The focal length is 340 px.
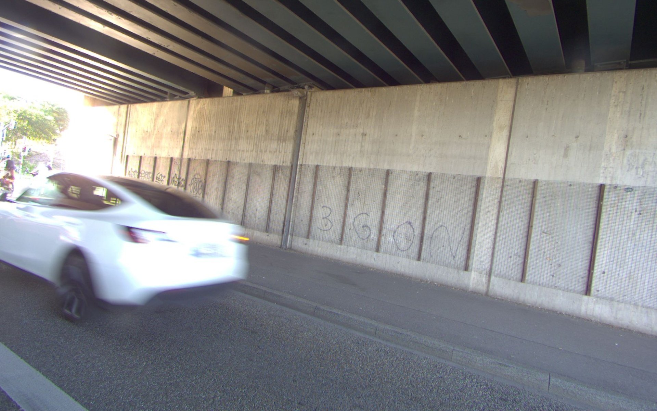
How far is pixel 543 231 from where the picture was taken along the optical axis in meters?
6.67

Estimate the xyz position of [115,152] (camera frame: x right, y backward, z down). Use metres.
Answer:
(-9.69, -15.24, -2.68)

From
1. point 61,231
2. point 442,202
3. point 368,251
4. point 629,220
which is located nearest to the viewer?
point 61,231

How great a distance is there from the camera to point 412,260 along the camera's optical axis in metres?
7.97

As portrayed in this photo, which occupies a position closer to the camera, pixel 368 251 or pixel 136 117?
pixel 368 251

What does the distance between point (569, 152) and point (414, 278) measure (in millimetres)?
3955

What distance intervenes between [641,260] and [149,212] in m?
7.76

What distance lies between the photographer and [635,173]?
19.7 ft

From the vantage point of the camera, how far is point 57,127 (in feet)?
230

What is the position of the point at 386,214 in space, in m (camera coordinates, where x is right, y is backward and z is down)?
(1.39, -8.36, 0.00)

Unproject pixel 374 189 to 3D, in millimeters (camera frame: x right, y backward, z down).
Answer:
(1129, -8597, -621)

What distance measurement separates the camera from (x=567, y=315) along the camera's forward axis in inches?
249

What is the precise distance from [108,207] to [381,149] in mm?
6229

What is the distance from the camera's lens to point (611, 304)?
19.9ft

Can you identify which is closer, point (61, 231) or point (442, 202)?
point (61, 231)

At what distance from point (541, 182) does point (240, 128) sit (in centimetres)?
870

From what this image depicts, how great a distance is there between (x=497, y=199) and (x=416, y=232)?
1.85 m

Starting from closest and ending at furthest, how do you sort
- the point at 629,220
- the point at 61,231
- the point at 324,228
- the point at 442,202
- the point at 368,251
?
the point at 61,231
the point at 629,220
the point at 442,202
the point at 368,251
the point at 324,228

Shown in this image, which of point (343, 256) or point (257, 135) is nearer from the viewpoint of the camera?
point (343, 256)

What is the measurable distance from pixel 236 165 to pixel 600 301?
9.97 metres

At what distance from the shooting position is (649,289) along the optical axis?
19.1 feet

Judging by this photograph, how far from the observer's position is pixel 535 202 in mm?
6721

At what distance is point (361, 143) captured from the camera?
885cm
